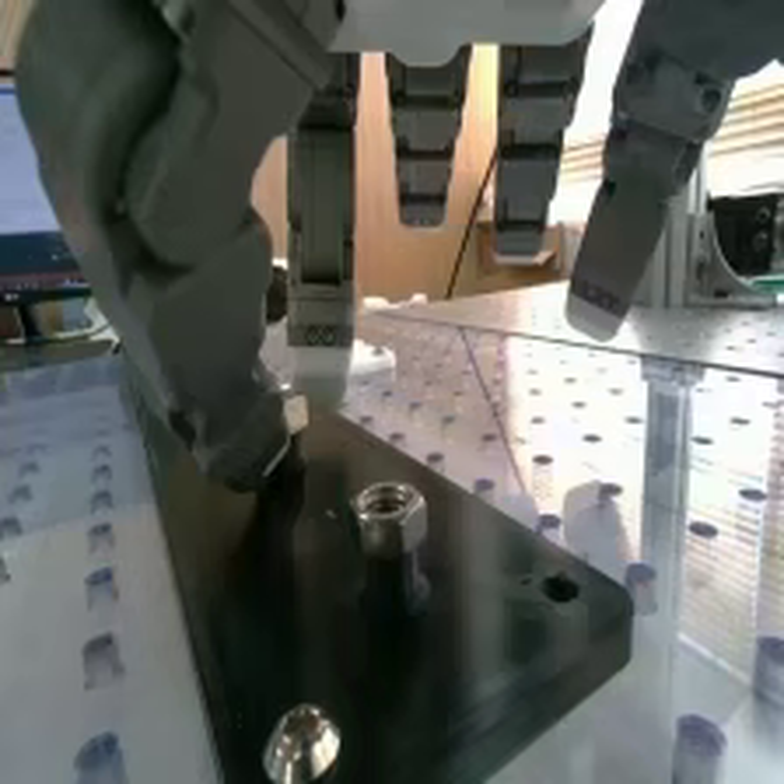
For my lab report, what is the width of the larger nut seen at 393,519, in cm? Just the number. 1.2
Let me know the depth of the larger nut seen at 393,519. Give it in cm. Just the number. 8.2
